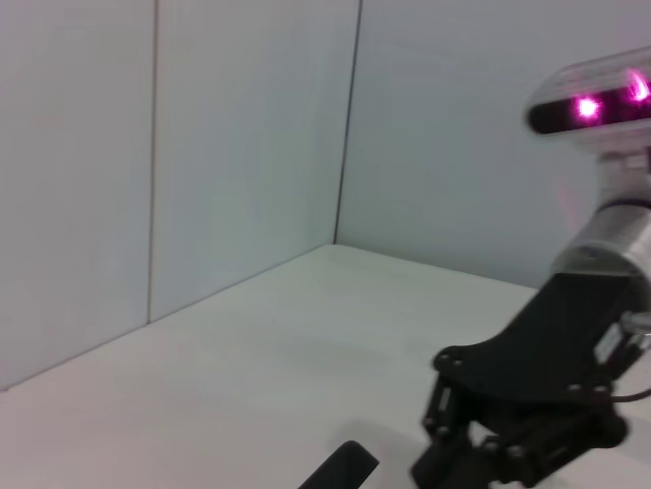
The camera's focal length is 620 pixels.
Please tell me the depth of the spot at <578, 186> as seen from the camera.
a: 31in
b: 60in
a: 31in
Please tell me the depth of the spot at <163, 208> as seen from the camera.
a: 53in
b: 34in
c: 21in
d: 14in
c: 21in
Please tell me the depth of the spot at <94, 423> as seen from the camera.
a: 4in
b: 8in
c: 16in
c: 16in
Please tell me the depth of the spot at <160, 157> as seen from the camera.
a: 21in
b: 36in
a: 21in
